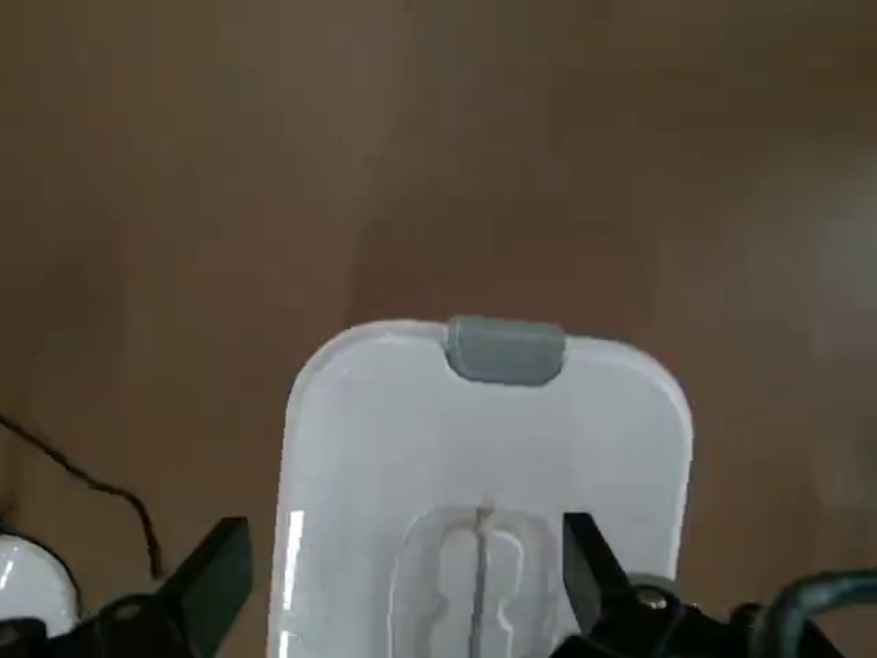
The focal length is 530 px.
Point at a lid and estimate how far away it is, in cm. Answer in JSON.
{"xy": [443, 444], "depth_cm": 29.8}
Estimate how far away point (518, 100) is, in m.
0.433
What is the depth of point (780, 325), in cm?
47.0
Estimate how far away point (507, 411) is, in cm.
29.8
